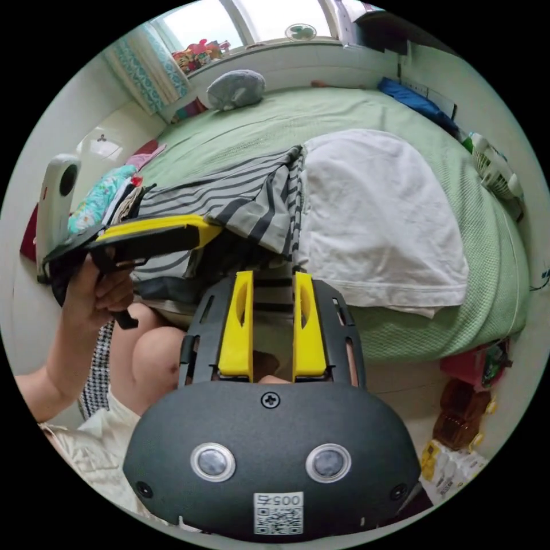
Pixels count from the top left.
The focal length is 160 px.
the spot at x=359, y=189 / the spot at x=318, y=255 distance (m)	0.11
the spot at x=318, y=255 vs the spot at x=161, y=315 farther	spot at x=161, y=315
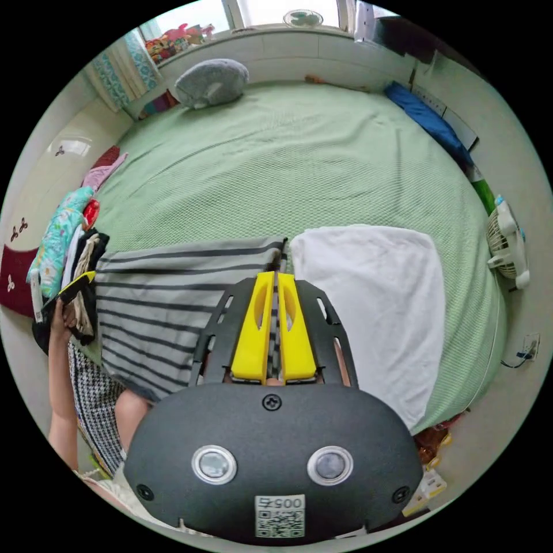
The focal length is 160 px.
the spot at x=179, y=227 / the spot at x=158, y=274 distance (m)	0.11
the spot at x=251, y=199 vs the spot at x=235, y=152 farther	spot at x=235, y=152
